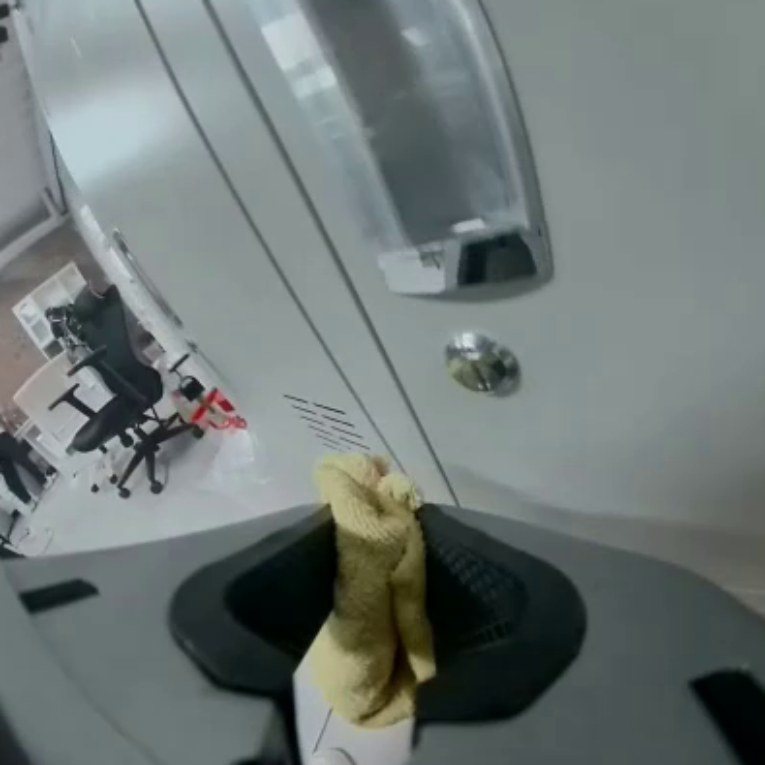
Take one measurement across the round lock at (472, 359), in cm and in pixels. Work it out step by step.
Physical size ≈ 2.3 cm
Endpoints: (448, 345), (513, 384)
Size in the image = √((513 - 448)² + (384 - 345)²) = 76 px
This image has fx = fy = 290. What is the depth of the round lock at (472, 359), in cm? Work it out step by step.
Distance from the camera = focal length · physical size / size in the image = 290 · 2.3 / 76 = 8.8 cm
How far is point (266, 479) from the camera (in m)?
0.512
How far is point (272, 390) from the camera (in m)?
0.213
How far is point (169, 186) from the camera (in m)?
0.105
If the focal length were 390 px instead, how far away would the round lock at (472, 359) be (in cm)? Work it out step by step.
Distance from the camera = focal length · physical size / size in the image = 390 · 2.3 / 76 = 11.8 cm
